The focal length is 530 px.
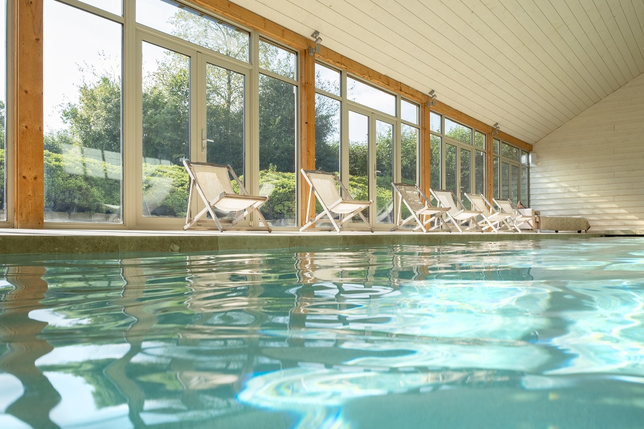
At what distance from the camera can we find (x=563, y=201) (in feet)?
44.7

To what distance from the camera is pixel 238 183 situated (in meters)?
5.16

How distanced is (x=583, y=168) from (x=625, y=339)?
14.0 metres

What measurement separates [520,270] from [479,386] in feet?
5.19

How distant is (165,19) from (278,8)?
1.31 meters

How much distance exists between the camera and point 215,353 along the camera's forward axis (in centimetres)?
70

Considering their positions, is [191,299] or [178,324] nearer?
[178,324]

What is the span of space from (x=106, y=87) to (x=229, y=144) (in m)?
1.51

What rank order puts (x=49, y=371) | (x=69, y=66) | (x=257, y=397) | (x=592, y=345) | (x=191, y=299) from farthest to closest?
(x=69, y=66) → (x=191, y=299) → (x=592, y=345) → (x=49, y=371) → (x=257, y=397)

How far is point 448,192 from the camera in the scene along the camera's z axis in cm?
886

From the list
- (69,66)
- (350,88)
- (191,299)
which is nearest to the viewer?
(191,299)

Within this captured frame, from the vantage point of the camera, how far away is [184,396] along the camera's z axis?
0.52 metres

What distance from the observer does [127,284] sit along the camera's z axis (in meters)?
1.54

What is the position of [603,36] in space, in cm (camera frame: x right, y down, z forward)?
(517, -326, 933)

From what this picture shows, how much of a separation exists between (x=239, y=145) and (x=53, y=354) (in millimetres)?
5723

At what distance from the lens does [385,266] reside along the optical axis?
7.18 feet

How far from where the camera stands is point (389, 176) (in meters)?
8.86

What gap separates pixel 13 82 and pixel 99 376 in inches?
179

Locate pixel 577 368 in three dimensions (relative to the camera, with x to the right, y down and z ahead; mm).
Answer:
(300, 181, 604)

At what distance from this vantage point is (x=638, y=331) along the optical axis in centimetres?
83

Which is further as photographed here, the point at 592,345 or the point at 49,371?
the point at 592,345

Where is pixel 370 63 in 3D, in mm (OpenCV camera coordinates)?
(729, -2282, 7868)

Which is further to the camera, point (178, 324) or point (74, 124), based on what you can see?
point (74, 124)
